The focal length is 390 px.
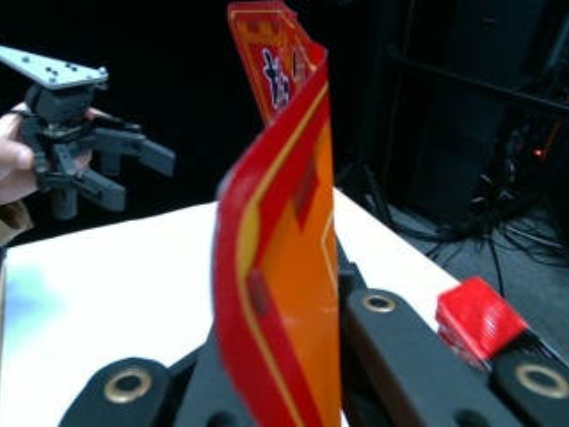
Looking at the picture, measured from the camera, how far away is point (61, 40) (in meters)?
0.965

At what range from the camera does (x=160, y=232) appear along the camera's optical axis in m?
0.597

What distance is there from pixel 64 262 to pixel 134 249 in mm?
95

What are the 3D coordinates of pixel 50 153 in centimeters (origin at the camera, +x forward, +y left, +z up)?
(33.2, 21.0, 5.3)

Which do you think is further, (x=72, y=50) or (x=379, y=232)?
(x=72, y=50)

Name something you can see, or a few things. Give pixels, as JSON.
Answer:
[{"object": "bag", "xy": [274, 267]}]

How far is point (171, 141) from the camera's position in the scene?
1.278 meters

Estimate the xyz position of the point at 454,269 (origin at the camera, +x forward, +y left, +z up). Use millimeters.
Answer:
(1623, -690, -229)

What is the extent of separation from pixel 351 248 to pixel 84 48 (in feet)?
2.977

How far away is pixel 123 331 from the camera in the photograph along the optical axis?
436 millimetres

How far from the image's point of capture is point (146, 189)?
1310 millimetres

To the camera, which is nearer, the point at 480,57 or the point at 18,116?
the point at 18,116

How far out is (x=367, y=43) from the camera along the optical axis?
145.9cm

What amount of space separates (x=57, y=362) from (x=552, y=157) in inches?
84.14

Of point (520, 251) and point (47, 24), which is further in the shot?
point (520, 251)

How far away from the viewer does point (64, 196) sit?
1.272 ft

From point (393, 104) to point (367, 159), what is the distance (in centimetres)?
24.7

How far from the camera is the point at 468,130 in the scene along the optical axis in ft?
4.993
